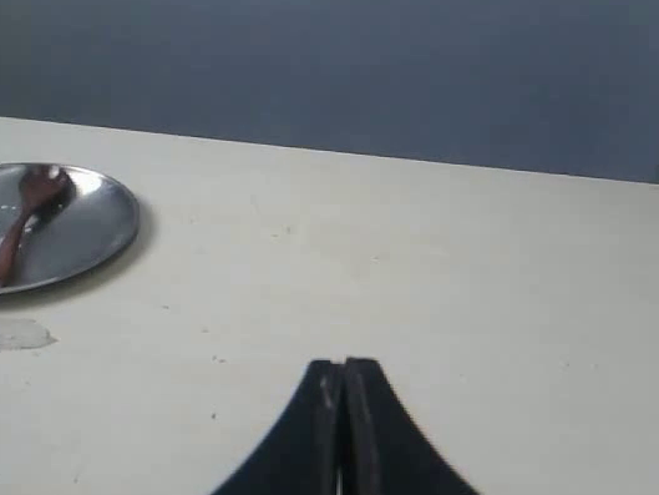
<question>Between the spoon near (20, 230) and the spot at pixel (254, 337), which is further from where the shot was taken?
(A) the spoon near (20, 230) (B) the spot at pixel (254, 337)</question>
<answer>(A) the spoon near (20, 230)</answer>
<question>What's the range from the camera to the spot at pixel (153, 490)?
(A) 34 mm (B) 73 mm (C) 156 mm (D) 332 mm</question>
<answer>(D) 332 mm</answer>
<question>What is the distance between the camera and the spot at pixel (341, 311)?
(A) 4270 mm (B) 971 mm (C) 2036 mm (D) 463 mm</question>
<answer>(D) 463 mm</answer>
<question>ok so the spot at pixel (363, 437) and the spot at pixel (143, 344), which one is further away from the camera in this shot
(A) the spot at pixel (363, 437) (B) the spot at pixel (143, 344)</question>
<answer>(B) the spot at pixel (143, 344)</answer>
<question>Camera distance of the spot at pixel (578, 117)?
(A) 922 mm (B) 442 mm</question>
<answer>(A) 922 mm</answer>
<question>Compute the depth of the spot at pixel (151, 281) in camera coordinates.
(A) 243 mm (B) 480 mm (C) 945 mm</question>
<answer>(B) 480 mm</answer>
